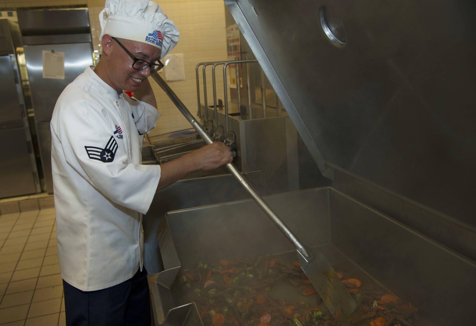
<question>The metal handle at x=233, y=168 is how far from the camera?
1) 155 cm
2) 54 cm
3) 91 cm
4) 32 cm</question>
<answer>1</answer>
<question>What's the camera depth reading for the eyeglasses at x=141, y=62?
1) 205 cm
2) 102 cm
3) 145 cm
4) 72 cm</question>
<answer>3</answer>
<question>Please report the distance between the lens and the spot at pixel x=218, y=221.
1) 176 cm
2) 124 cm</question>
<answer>1</answer>
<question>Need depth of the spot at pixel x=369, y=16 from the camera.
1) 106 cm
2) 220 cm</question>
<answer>1</answer>
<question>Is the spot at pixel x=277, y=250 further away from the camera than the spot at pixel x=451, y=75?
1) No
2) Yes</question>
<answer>2</answer>
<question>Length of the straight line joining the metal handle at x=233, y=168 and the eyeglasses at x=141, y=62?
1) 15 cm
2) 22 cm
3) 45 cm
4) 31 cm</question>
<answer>3</answer>
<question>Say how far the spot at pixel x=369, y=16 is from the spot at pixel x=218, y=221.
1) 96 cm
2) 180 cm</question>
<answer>1</answer>
